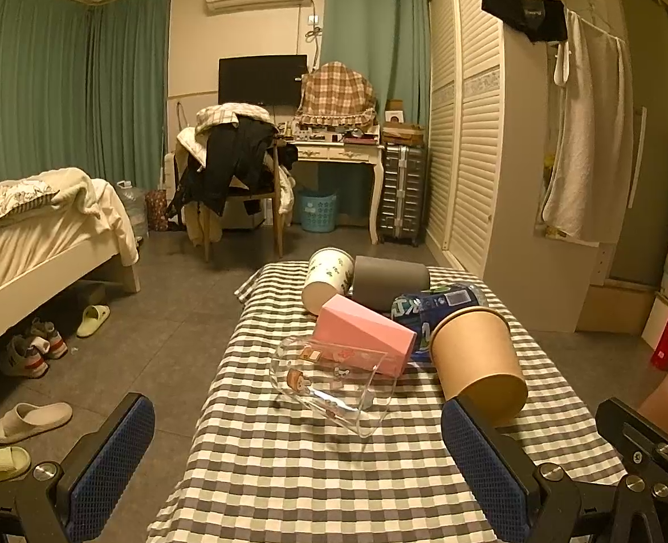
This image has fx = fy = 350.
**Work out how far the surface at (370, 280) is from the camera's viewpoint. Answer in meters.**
0.4 m

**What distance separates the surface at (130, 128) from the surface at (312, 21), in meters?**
1.9 m

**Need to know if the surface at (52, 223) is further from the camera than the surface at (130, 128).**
no

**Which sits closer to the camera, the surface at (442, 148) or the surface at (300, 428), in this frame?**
the surface at (300, 428)

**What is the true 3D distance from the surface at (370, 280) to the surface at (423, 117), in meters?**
2.5 m

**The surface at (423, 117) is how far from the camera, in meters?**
2.6 m

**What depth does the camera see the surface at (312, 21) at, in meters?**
2.3 m

